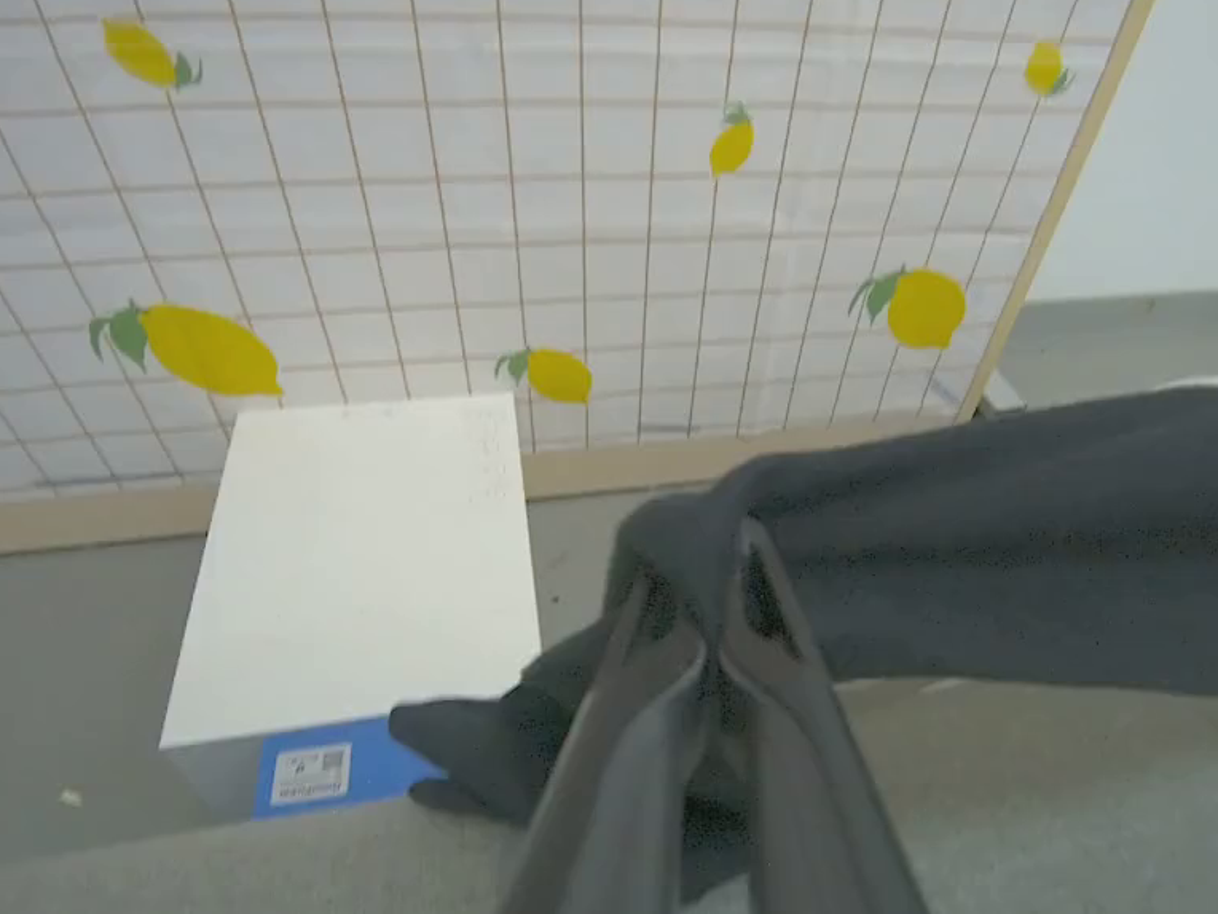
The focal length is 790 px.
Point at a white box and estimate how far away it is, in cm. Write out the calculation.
Position in the image: (357, 563)
Edges: (187, 619), (536, 594)
Span in pixels = √((536 - 187)² + (619 - 594)²) = 350 px
True span ≈ 22.5 cm
Depth = focal length · true span / span in pixels = 790 · 22.5 / 350 = 50.8 cm
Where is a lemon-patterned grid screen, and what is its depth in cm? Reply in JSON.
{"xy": [302, 181], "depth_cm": 51.4}
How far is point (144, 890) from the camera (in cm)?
21.7
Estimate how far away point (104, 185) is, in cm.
48.6
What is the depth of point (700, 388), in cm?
72.6
